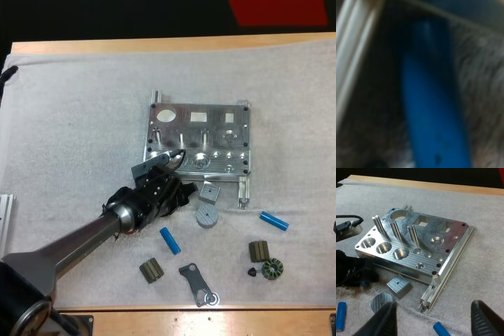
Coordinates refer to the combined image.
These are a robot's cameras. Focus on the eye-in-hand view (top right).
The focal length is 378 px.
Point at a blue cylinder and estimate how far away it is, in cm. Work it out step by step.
Pixel: (434, 141)
Edge pixels: (406, 121), (460, 112)
Apparent size = sqrt((460 - 406)^2 + (121 - 112)^2) = 55 px
True size ≈ 1.6 cm
Distance = focal length * true size / apparent size = 378 * 1.6 / 55 = 11.0 cm
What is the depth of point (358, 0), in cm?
9.3
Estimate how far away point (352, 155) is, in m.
0.12
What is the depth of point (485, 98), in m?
0.13
